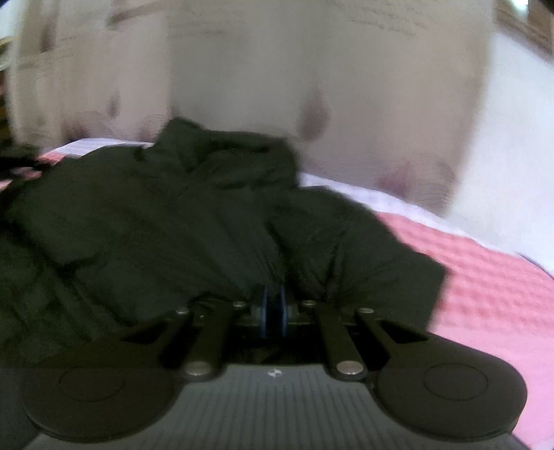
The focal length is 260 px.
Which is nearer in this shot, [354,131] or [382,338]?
[382,338]

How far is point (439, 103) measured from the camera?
259 mm

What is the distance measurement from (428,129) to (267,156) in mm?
226

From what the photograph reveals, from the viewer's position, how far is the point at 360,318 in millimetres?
84

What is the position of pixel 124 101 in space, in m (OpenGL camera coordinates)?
(-0.374, 0.318, -0.487)

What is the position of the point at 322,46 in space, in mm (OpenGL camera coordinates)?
(62, 257, -285)

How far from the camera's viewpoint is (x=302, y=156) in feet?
1.28

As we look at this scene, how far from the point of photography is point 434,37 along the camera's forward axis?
0.21 metres

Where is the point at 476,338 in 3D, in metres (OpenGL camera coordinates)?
(0.186, -0.099, -0.173)

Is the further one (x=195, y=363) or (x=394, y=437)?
(x=195, y=363)

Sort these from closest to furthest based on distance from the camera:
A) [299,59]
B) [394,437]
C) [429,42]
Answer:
[394,437] → [429,42] → [299,59]

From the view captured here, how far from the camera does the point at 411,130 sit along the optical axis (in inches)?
11.61

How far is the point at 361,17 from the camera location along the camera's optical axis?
22.0cm

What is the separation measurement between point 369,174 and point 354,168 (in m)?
0.02

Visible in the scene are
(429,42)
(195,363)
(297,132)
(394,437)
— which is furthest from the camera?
(297,132)

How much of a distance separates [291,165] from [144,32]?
1.499 ft

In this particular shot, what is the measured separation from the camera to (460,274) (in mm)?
247

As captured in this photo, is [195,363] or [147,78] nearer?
[195,363]

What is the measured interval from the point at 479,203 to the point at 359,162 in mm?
211

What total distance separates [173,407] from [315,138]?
37.4cm

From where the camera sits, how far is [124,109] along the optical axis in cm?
50.1

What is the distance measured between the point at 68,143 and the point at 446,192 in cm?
93.0

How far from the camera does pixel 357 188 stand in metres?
0.37
